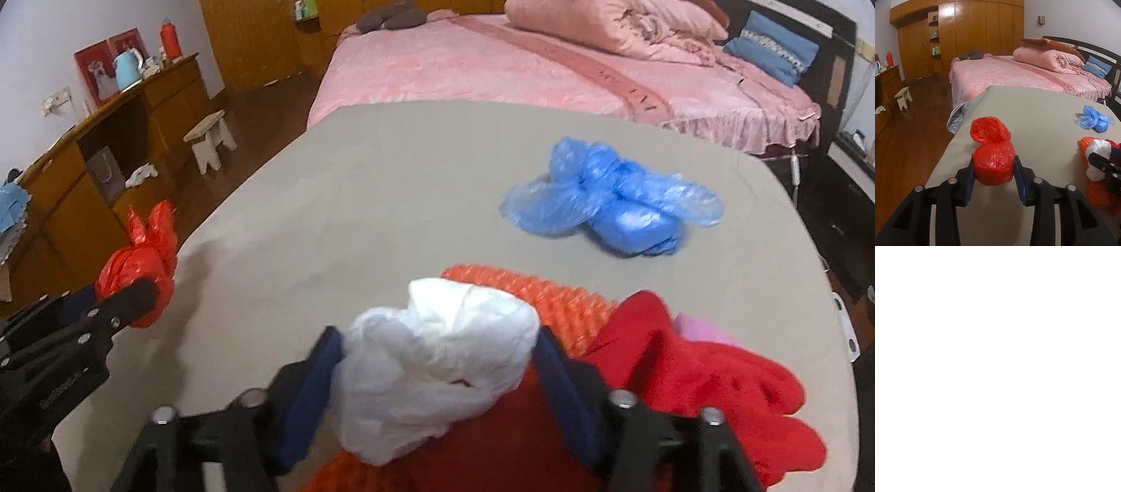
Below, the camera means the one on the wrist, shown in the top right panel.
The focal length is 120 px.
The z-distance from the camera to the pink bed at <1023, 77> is 0.704 metres.
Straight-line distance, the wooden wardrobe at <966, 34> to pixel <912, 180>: 3.036 metres.
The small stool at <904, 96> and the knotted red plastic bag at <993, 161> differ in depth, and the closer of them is the knotted red plastic bag.
